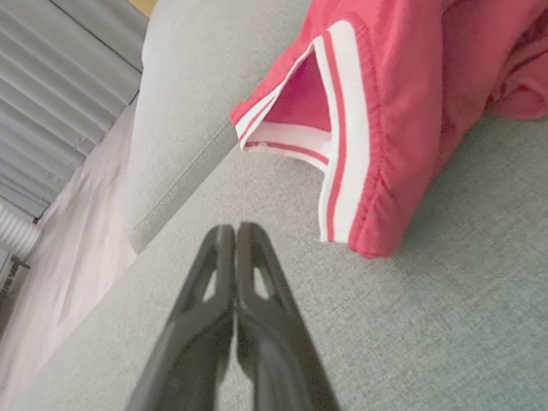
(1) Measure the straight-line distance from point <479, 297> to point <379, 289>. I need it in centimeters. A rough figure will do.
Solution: 4 centimeters
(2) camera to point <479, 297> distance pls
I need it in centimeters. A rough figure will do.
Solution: 18 centimeters
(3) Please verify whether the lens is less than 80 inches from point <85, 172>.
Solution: no
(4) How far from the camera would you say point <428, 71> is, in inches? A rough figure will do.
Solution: 7 inches
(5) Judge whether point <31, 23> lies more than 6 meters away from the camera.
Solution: no
